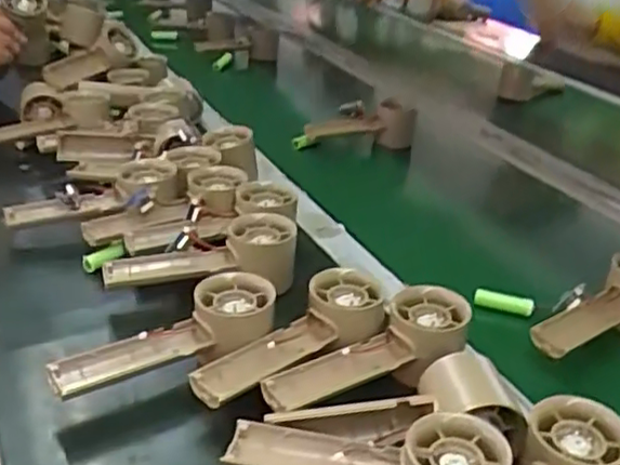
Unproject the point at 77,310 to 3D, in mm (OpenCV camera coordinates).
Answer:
(-185, 63, 578)

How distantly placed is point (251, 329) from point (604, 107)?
3.866ft

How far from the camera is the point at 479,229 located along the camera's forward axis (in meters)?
1.807

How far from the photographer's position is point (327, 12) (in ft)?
7.225

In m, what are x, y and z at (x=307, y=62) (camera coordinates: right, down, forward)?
(-0.004, -0.360, 1.512)

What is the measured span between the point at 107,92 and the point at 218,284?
19.59 inches

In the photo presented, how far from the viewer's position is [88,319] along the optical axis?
57.1 cm

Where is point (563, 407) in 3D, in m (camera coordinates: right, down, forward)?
(0.151, 0.104, 0.422)

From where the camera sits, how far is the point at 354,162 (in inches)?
40.54

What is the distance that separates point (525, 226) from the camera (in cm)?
180.0

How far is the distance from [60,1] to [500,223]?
1.129 metres

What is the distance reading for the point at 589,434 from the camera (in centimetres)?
41.5

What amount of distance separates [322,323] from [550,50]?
4.762 feet

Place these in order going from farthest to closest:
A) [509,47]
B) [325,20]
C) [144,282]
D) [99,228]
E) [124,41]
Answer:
[325,20] → [509,47] → [124,41] → [99,228] → [144,282]

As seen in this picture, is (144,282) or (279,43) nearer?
(144,282)

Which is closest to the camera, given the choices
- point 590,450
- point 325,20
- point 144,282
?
point 590,450

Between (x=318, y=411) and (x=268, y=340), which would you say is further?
(x=268, y=340)

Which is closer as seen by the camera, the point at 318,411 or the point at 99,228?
the point at 318,411

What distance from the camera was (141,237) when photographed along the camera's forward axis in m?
0.641

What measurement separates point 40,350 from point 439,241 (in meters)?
1.383

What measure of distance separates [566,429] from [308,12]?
6.476ft

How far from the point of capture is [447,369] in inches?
18.51

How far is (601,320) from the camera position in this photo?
567 millimetres
